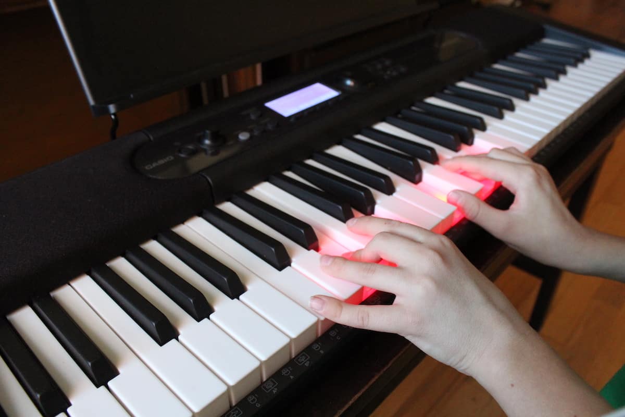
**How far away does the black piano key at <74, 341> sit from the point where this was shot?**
14.4 inches

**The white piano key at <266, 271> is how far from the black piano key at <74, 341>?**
4.5 inches

